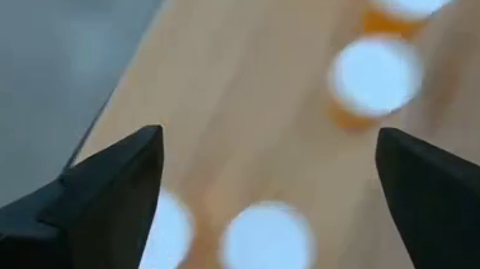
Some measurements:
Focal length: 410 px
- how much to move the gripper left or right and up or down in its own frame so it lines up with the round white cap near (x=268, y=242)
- The gripper should go 0.004 m to the right and 0.101 m down.
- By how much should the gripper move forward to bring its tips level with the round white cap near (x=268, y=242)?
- Still 0.076 m.
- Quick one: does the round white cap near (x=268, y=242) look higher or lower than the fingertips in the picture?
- The round white cap near (x=268, y=242) is lower in the picture.
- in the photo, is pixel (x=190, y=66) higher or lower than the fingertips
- In the photo, pixel (x=190, y=66) appears higher than the fingertips.
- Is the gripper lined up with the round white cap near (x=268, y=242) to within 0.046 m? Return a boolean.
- false
